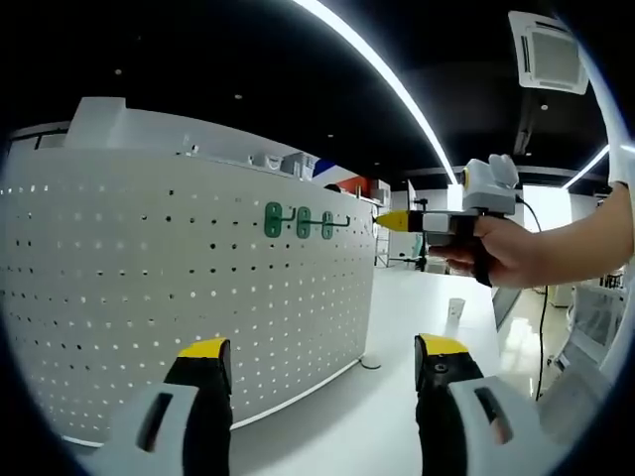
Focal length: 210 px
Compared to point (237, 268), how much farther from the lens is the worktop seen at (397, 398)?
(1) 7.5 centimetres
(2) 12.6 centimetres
1

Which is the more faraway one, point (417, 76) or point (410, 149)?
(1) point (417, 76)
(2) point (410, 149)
2

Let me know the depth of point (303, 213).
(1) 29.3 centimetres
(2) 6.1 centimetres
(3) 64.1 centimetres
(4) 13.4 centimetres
1

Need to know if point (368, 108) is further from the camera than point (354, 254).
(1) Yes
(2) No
1

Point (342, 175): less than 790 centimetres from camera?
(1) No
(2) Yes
2

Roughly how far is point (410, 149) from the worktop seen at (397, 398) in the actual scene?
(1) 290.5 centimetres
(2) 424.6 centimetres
2

